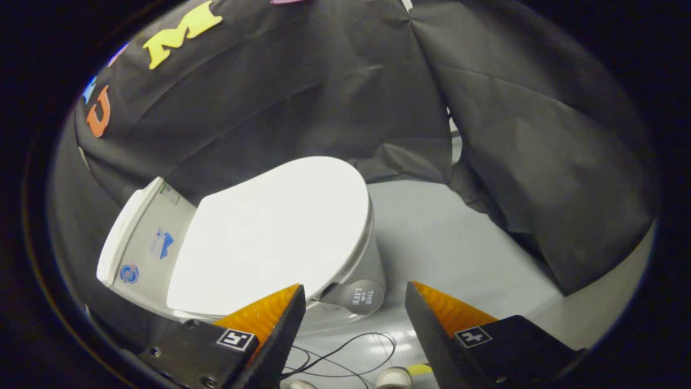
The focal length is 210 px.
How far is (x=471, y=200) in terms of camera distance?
0.677m

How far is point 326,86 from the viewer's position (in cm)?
76.7

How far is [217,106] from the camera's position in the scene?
2.289 ft

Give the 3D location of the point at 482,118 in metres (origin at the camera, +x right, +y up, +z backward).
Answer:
(0.381, 0.258, -0.445)

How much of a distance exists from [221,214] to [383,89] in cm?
78.4

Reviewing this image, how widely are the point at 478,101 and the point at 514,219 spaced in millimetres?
405

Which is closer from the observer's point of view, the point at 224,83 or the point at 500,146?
the point at 500,146

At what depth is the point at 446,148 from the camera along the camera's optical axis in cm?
80.1

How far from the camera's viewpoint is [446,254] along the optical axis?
560 millimetres

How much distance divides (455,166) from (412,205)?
287 millimetres

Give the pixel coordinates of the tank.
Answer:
(140, 242)

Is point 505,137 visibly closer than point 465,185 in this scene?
Yes

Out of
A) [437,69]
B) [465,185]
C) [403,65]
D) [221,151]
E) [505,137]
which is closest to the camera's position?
[505,137]

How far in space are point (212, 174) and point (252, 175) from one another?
0.242 meters

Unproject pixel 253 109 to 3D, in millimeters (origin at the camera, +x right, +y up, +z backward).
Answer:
(-412, 437, -773)

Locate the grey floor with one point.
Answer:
(453, 242)

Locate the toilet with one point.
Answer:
[351, 274]

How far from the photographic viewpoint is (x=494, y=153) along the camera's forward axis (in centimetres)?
45.6

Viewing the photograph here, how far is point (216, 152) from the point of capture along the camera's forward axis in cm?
86.8

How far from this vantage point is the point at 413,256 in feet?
1.966
